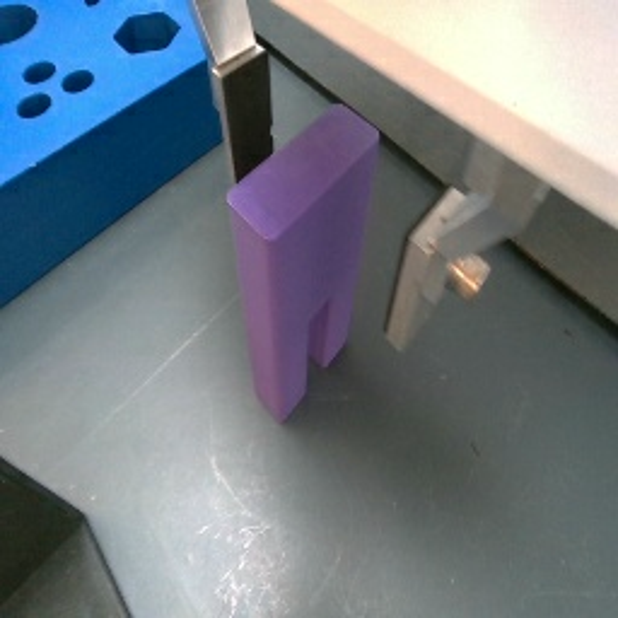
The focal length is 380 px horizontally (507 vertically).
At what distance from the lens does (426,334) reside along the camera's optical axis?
210mm

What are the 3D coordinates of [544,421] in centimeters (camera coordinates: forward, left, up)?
(19.0, -12.3, -4.3)

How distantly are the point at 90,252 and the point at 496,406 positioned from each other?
242 millimetres

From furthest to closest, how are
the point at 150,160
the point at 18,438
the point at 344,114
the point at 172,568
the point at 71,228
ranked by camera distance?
1. the point at 150,160
2. the point at 71,228
3. the point at 18,438
4. the point at 172,568
5. the point at 344,114

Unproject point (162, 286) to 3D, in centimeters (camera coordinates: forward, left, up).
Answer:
(22.1, 8.2, 1.0)

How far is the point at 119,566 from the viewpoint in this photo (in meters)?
0.158

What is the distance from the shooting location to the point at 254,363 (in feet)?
0.547

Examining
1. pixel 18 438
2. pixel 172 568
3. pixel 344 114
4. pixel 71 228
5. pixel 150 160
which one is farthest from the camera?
pixel 150 160

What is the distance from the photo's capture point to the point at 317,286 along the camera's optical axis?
0.142 metres

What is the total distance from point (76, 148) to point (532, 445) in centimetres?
26.4

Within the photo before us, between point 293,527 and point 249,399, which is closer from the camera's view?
point 293,527

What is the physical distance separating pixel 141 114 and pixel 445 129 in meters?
0.193

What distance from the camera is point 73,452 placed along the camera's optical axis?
0.179 m

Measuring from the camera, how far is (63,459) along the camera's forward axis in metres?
0.177

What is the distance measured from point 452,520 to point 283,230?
0.427 feet

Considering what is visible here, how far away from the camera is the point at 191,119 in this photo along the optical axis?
0.818ft

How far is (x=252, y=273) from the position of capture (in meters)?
0.122

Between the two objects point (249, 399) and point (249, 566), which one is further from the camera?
point (249, 399)

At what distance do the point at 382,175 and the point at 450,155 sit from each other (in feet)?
0.148

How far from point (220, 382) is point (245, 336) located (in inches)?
0.93

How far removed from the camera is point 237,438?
7.21 inches

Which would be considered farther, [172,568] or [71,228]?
[71,228]

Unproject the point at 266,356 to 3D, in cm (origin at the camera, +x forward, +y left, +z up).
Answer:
(15.1, 1.4, -1.4)
